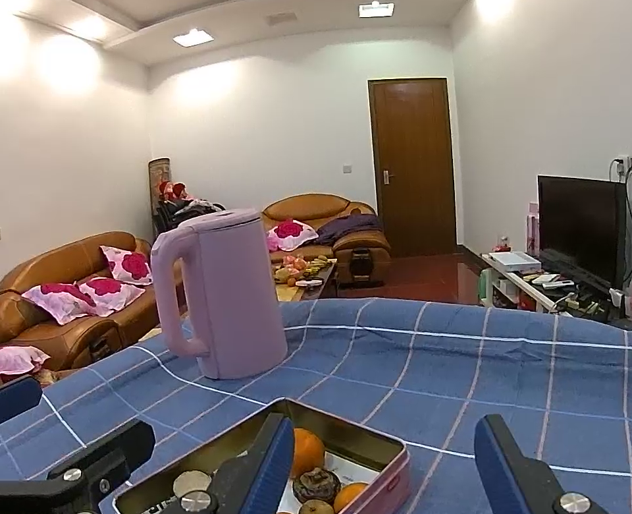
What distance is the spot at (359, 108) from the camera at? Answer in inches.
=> 169
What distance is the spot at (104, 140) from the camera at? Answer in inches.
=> 145
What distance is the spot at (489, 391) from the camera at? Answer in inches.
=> 16
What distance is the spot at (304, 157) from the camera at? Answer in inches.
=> 174
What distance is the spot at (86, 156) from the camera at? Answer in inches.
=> 134
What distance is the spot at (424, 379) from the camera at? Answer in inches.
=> 18
